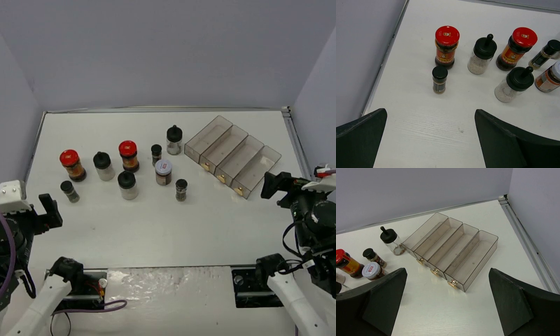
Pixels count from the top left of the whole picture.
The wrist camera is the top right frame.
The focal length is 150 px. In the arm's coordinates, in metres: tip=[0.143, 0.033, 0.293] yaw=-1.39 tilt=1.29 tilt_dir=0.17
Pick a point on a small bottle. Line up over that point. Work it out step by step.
Small bottle: at (439, 79)
Spot straight below the gripper: (433, 141)
Gap right in the picture ≈ 0.015 m
Gap up in the picture ≈ 0.140 m
Picture right, in the arm's axes = (cos(yaw), sin(yaw)) = (cos(-1.39), sin(-1.39)) = (0.180, -0.984)
Picture up, in the arm's axes = (-sin(yaw), cos(yaw)) = (0.984, 0.180)
Move = gap right × picture right + gap up × picture up = 0.015 × (0.180, -0.984) + 0.140 × (0.984, 0.180) = (0.140, 0.010) m
New position = tip + move = (0.143, 0.033) + (0.140, 0.010) = (0.283, 0.043) m
Distance to move = √(0.140² + 0.010²) = 0.140 m
Lined up before moving (within 0.02 m)? 0.140 ≥ 0.02, so no
